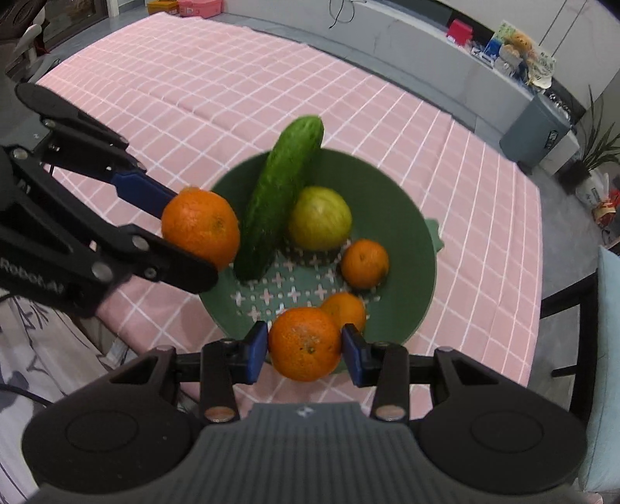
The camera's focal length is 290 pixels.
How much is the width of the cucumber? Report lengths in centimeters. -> 3.6 centimetres
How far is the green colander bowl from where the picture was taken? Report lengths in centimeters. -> 25.1 centimetres
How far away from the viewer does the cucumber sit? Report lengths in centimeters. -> 22.8 centimetres
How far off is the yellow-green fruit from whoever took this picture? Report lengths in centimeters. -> 24.8 centimetres
